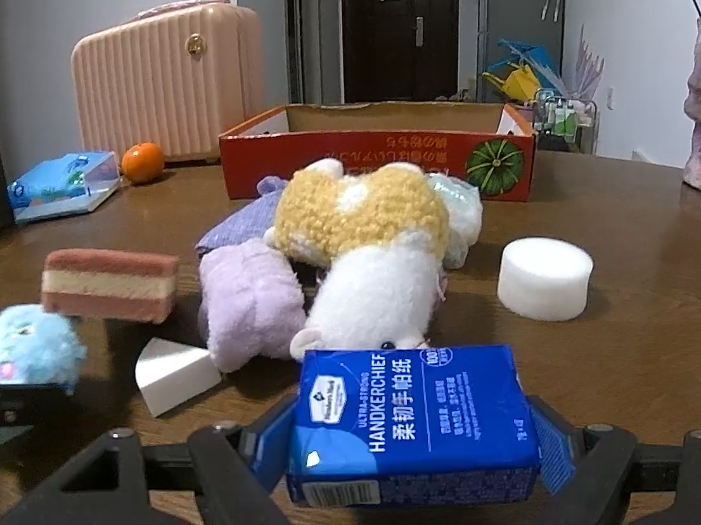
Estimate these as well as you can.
To carry something from the white foam disc over to the white foam wedge, which direction in the camera image does the arm travel, left or right?
left
Cutting away the image from the bottom up, is the white foam disc gone before the blue handkerchief pack?
no
For a person standing opposite the camera and facing it, which side of the white foam wedge is the blue handkerchief pack on from their point of view, left or right?
left
Approaching the white foam disc to sweep it over to the blue handkerchief pack: come at it from the right or left, in camera terms?
right
In a Cartesian frame with y pointing up over the image, would subtracting the y of the white foam disc from the y of the blue handkerchief pack give a positive or negative number?
negative
